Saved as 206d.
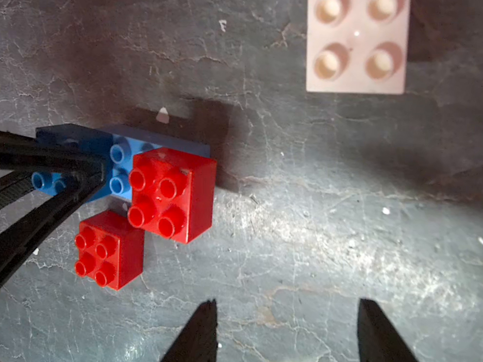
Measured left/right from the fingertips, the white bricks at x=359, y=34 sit 2.3 centimetres to the right.
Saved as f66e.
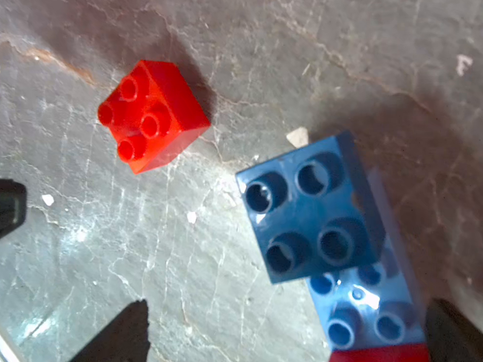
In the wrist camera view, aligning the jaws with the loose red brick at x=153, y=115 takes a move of 4.9 centimetres to the left and 4.0 centimetres up.
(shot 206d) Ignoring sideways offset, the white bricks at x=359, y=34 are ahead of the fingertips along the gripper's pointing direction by 4.3 centimetres.
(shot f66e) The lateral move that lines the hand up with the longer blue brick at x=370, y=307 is 2.6 centimetres to the right.
